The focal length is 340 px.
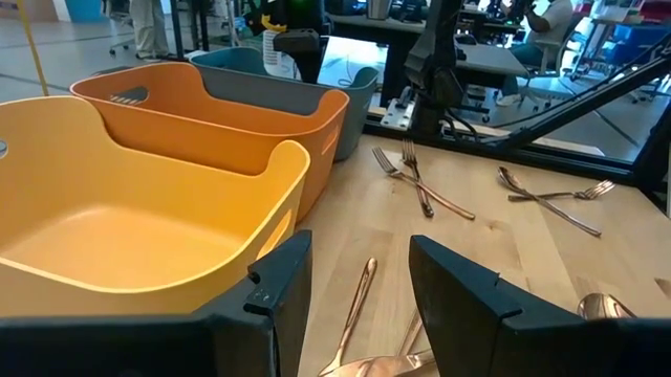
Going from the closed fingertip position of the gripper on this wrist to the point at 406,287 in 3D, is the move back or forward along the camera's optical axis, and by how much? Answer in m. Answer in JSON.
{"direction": "forward", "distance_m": 0.207}

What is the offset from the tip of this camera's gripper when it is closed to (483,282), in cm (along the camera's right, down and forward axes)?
(2.1, 0.0, -3.8)

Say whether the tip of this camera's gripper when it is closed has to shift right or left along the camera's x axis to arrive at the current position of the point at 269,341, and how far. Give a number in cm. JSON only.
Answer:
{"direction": "left", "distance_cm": 2.2}

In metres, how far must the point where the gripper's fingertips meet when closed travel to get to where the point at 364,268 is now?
0.23

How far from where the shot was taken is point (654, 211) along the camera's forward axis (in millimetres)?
490

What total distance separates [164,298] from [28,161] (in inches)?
10.67

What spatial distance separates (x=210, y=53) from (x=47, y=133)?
30.0 cm

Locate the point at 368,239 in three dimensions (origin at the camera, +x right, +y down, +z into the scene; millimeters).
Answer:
(33, 52, 372)

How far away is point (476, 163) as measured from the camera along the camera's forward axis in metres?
0.57

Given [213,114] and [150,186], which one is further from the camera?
[213,114]

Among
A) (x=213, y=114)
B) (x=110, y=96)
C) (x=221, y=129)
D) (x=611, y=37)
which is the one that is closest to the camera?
(x=221, y=129)

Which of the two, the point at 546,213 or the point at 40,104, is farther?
the point at 546,213

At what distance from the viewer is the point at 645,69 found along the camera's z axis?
47.9cm

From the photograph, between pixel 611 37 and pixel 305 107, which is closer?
pixel 305 107

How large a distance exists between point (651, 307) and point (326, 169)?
356 mm

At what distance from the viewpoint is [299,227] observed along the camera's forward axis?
377 millimetres

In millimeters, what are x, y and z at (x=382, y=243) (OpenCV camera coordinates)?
(47, 55, 368)

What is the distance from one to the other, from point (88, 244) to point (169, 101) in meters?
0.23

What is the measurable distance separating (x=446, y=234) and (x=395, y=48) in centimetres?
89.9

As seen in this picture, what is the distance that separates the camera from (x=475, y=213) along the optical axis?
438 mm

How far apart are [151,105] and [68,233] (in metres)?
0.20

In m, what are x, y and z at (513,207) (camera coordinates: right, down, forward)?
(0.238, 0.021, 0.460)

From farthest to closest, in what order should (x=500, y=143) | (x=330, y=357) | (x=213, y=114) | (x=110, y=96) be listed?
(x=500, y=143) → (x=213, y=114) → (x=110, y=96) → (x=330, y=357)

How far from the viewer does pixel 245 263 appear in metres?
0.18

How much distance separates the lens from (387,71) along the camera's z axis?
3.840ft

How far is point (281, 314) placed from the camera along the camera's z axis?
2.57 inches

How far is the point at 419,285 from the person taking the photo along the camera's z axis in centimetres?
9.6
